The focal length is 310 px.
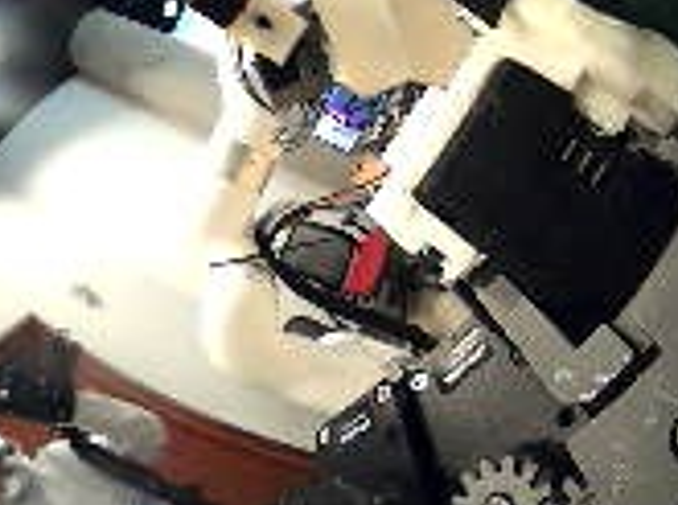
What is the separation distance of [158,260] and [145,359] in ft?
1.97

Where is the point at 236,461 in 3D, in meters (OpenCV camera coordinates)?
(-0.423, 0.968, 1.246)

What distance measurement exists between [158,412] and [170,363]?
0.27 metres

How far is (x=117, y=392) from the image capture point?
1.16 meters

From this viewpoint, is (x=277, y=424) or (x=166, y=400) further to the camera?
(x=277, y=424)

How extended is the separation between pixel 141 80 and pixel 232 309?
2.86m

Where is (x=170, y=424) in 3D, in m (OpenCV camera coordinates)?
(-0.713, 0.811, 1.206)

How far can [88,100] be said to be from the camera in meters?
2.04

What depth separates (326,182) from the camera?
2772 mm

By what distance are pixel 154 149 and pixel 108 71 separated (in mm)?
1038

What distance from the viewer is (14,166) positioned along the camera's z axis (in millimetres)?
1422

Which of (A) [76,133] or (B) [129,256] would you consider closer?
(B) [129,256]

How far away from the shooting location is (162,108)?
2.25m

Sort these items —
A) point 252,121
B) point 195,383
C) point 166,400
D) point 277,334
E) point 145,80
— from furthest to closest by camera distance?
point 145,80 → point 195,383 → point 166,400 → point 277,334 → point 252,121

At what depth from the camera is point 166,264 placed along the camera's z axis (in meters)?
1.70

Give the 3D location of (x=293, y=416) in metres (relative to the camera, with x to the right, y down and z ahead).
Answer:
(-0.213, 0.870, 1.563)

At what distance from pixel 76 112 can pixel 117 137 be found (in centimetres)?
55.7

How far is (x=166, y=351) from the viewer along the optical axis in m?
1.45

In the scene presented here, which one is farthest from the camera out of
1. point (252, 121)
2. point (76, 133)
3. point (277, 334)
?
point (76, 133)

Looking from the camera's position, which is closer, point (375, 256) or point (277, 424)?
point (277, 424)

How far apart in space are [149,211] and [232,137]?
1.89 meters

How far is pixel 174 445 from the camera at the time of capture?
115.8cm

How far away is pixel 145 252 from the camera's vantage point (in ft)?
5.48
